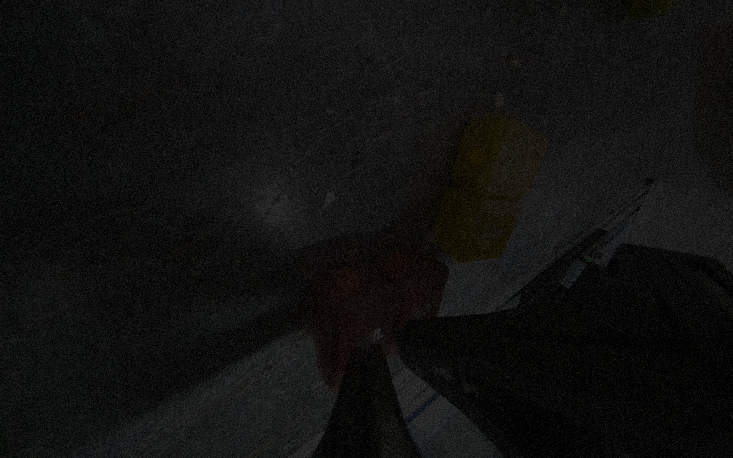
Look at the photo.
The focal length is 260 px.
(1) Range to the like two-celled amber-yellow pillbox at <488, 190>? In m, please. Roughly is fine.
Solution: 0.10 m
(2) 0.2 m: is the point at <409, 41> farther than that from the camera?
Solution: no
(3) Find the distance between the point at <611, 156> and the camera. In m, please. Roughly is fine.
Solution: 0.26 m
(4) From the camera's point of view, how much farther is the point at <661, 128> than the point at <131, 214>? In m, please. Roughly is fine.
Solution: 0.29 m
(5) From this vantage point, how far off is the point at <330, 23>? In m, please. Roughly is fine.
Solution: 0.07 m
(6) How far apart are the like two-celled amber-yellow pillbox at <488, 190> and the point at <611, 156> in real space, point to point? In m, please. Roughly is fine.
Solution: 0.26 m
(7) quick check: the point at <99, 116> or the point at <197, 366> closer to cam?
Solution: the point at <99, 116>
